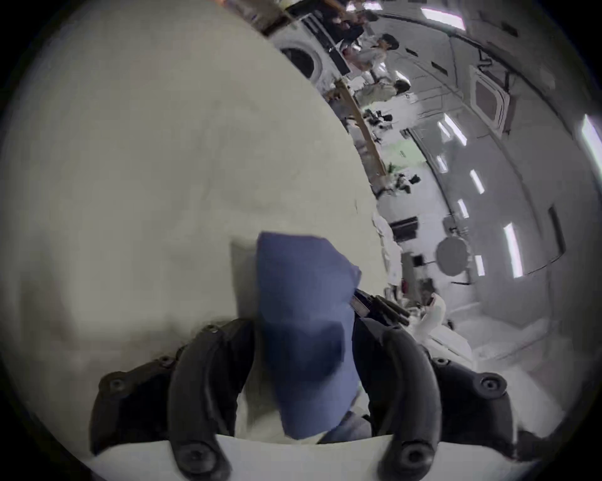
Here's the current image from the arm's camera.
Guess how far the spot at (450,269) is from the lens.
273.9 centimetres
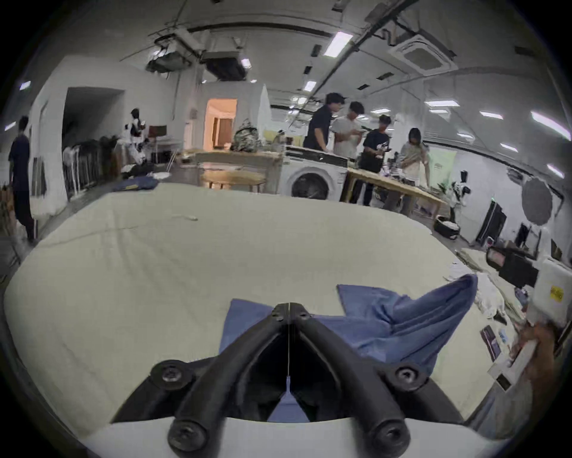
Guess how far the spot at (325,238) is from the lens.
58.4 centimetres
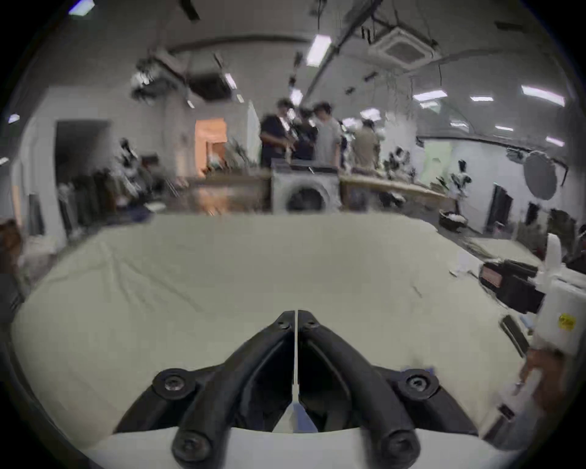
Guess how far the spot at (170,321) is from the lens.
27.7 centimetres
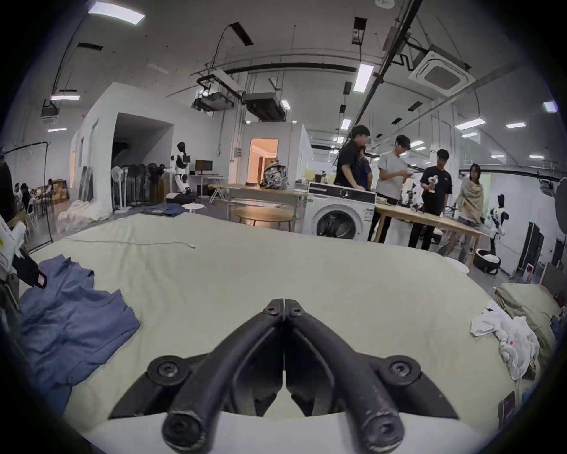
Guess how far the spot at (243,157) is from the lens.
626.8 centimetres
